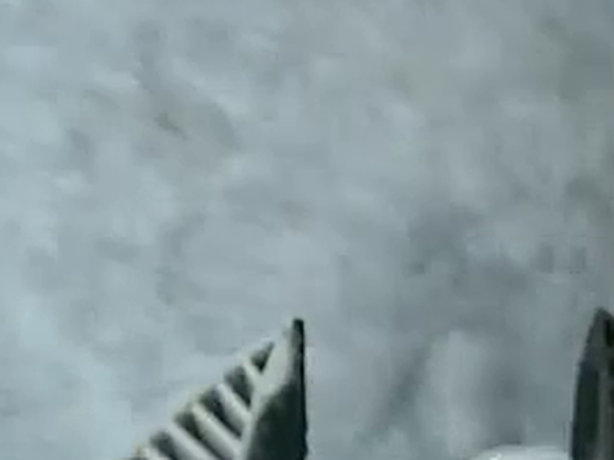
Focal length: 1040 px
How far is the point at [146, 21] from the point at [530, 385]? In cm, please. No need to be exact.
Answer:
approx. 11 centimeters
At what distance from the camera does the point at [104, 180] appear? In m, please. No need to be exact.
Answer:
approx. 0.21 meters
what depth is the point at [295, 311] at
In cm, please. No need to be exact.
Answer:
approx. 20 centimeters
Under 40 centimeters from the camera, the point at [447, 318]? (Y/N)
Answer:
Y
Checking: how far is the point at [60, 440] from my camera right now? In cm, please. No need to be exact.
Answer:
approx. 19 centimeters
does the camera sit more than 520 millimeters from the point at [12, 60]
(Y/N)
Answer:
N
